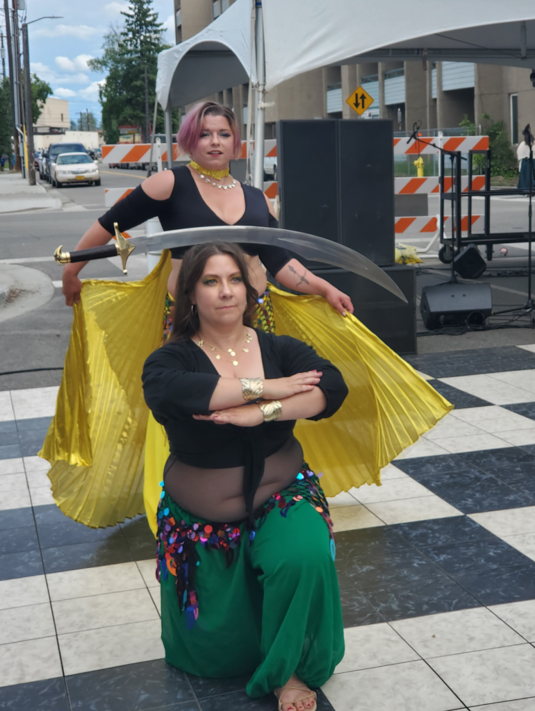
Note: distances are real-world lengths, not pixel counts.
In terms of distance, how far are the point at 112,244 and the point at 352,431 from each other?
4.85ft

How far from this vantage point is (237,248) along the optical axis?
2.58 m

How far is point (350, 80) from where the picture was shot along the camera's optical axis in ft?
142

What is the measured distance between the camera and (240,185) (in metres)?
3.35

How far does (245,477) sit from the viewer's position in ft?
8.38

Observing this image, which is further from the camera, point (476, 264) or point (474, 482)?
point (476, 264)

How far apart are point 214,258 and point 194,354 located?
0.31 meters

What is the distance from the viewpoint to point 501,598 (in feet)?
10.4

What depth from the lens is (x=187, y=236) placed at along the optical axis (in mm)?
2500

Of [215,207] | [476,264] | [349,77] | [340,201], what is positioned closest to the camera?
[215,207]

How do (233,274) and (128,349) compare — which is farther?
(128,349)

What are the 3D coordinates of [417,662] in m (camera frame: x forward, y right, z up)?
(2.77, 0.49, -1.01)

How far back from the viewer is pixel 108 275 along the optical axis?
480 inches

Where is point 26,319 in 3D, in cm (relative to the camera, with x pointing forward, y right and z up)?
(928, -266, 40)

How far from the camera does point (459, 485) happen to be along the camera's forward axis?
4.35 metres

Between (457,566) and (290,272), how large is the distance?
4.54 ft

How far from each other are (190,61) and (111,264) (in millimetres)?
4061

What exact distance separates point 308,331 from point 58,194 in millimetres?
29340

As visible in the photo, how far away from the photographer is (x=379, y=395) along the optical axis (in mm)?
3463

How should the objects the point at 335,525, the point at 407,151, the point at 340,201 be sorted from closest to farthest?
the point at 335,525 < the point at 340,201 < the point at 407,151

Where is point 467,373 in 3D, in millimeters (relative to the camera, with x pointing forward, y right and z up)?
(6660, 1583, -146)

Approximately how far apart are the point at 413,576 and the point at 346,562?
30 centimetres
